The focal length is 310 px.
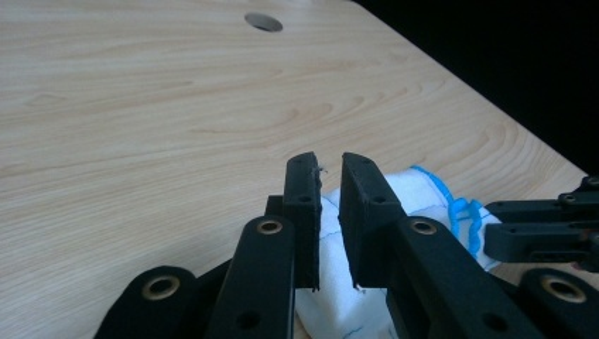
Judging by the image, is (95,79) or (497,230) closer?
(497,230)

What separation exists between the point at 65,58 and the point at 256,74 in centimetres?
15.5

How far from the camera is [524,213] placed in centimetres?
16.9

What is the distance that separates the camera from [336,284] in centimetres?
12.9

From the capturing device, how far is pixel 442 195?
21.5 centimetres

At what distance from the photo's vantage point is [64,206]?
0.16 m

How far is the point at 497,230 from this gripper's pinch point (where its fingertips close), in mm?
110

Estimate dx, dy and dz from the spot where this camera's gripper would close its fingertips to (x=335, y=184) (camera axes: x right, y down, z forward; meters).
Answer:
(0.018, 0.004, 0.121)

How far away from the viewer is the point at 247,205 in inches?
7.79

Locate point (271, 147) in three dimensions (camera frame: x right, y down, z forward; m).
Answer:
(-0.022, -0.017, 0.241)

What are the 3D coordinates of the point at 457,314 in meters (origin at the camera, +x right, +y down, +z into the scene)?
(0.022, 0.020, 0.042)

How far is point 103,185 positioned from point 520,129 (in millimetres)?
474

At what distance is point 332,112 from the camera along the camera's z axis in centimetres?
29.9

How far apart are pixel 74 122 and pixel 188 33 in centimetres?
16.4

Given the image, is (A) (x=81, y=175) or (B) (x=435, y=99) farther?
(B) (x=435, y=99)

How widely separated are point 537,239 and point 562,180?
0.26 metres

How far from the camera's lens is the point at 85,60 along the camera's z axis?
24.4 centimetres

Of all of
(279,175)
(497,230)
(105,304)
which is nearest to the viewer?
(105,304)

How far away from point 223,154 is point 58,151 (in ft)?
0.32

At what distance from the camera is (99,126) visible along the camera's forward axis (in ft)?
0.67

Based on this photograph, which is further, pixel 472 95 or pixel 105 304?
pixel 472 95

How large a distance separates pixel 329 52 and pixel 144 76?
0.735ft

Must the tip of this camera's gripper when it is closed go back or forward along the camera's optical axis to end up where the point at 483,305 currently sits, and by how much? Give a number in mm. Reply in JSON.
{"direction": "back", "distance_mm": 69}

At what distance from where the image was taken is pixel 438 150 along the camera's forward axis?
0.31 m

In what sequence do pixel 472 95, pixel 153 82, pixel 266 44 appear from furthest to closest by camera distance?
pixel 472 95, pixel 266 44, pixel 153 82

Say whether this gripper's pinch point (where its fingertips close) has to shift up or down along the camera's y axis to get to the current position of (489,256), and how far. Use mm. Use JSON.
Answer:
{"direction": "down", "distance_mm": 42}

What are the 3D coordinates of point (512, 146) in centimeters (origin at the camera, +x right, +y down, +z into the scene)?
(25.6, -2.8, 36.6)
